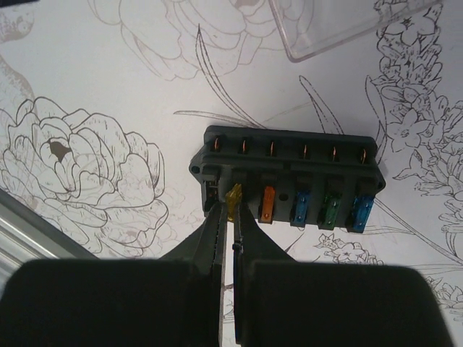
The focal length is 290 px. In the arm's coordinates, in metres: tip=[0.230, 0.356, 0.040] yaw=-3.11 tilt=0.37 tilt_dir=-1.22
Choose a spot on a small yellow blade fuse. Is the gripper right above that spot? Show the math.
Small yellow blade fuse: at (234, 196)
Where the gripper would land: (225, 199)
Offset right in the picture: about 0.006 m
Offset up in the picture: about 0.011 m
Picture right, in the arm's axes = (cos(yaw), sin(yaw)) = (cos(-3.11), sin(-3.11)) = (-1.000, -0.032)
Picture up, in the arm's axes = (-sin(yaw), cos(yaw)) = (0.032, -1.000)
Move = offset right * picture right + offset up * picture up = 0.006 * (-1.000, -0.032) + 0.011 * (0.032, -1.000) = (-0.006, -0.011) m
Target = tip + move = (0.230, 0.356) + (-0.006, -0.011) = (0.224, 0.345) m
Length of the move = sqrt((-0.006)^2 + (-0.011)^2) = 0.013 m
Lined up (within 0.02 m)? 0.013 < 0.02, so yes
